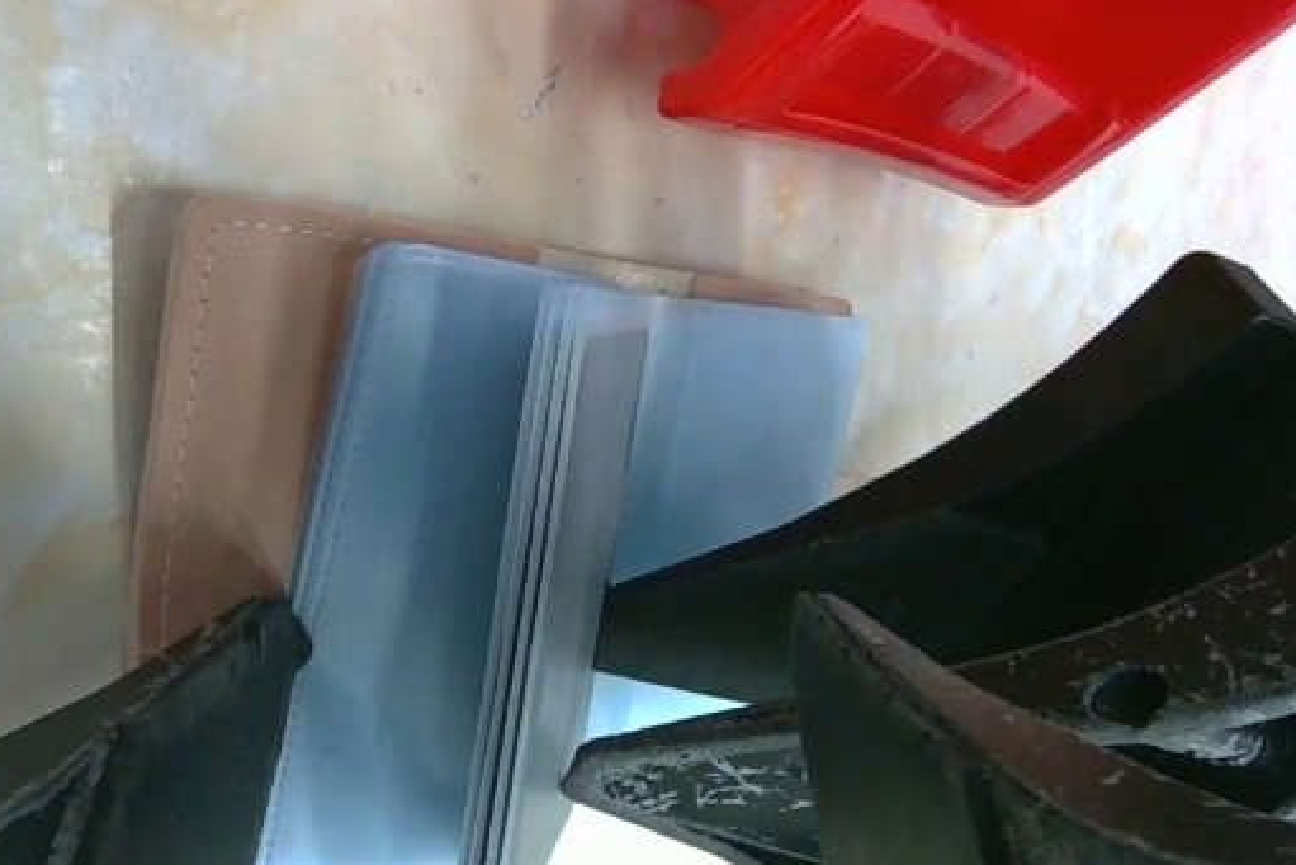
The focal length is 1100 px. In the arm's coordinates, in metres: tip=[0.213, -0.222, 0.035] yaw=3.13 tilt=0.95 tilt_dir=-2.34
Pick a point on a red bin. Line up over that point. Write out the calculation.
Red bin: pixel (1056, 13)
Where the gripper would land: (446, 591)
Offset right in the image: about 0.138 m
Offset up in the image: about 0.095 m
Image right, in the arm's axes = (cos(yaw), sin(yaw)) = (cos(3.13), sin(3.13)) = (-1.000, 0.012)
Image up, in the arm's axes = (-sin(yaw), cos(yaw)) = (-0.012, -1.000)
Move = offset right * image right + offset up * image up = 0.138 * (-1.000, 0.012) + 0.095 * (-0.012, -1.000) = (-0.139, -0.093) m
New position = tip + move = (0.213, -0.222) + (-0.139, -0.093) = (0.074, -0.315) m
Distance to move = sqrt((-0.139)^2 + (-0.093)^2) = 0.167 m
Lined up before moving (within 0.02 m)? 0.167 >= 0.02, so no
